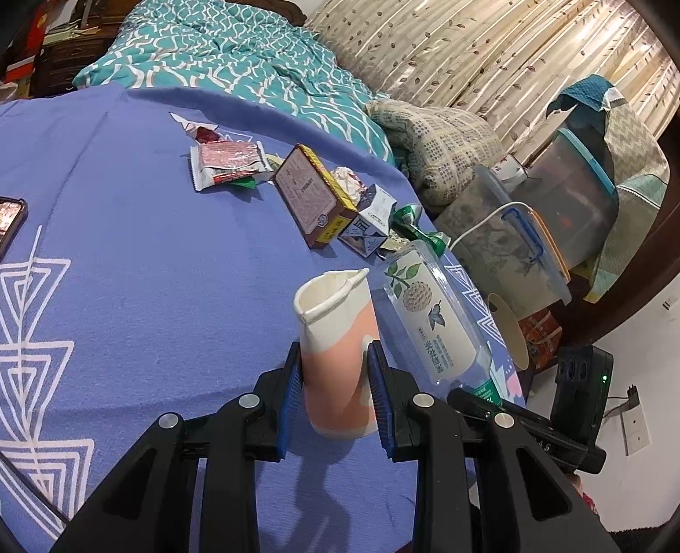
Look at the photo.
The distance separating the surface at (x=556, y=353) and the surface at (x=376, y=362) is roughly 61.1 inches.
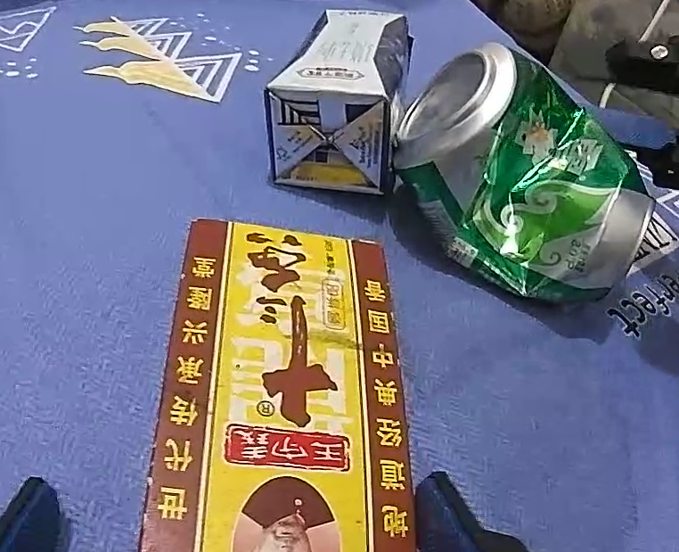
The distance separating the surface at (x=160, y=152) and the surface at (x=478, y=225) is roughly 5.2 inches.
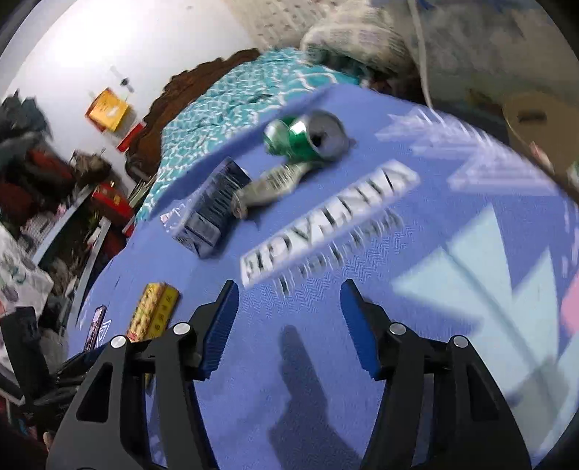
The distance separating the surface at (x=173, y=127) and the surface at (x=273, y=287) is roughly 81.0 inches.
